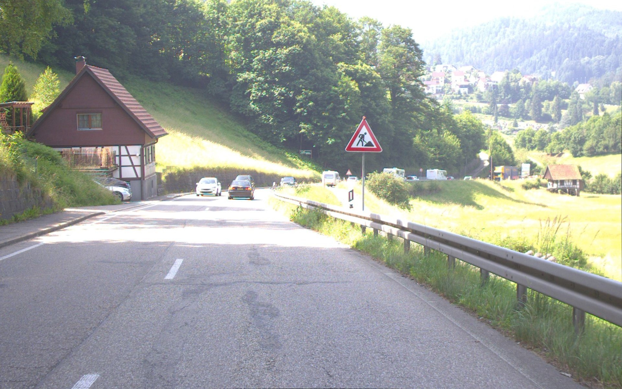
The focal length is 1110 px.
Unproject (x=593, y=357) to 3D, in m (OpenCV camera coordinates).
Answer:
(2.16, 1.25, 8.39)

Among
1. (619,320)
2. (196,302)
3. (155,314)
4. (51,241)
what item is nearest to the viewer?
(619,320)

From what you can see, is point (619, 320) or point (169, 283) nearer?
point (619, 320)

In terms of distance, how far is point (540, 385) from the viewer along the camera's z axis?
8.11 meters

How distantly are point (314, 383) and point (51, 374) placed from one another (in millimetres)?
2038

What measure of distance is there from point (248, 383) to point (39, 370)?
5.63 feet

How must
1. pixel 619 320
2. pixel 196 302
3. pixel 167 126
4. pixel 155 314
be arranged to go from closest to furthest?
pixel 619 320
pixel 155 314
pixel 196 302
pixel 167 126

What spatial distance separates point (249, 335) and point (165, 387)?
2604 millimetres

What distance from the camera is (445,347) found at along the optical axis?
990 cm

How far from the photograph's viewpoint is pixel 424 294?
14377 millimetres

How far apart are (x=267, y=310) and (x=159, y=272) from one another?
495cm

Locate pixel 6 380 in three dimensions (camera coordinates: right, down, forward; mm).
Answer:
(-2247, 1398, 8249)

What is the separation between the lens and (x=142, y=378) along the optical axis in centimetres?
838

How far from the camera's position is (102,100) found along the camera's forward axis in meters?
69.5

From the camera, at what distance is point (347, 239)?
26.1 m

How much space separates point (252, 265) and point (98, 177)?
4086 centimetres

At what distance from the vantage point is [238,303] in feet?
43.2

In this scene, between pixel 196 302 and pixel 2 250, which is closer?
pixel 196 302

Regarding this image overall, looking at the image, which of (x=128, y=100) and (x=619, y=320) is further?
(x=128, y=100)

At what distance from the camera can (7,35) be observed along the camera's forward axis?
124 feet

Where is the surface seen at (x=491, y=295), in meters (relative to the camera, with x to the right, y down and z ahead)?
(2.03, 1.16, 12.33)

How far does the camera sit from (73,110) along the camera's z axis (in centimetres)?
6947

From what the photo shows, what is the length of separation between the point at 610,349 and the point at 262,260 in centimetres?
1167
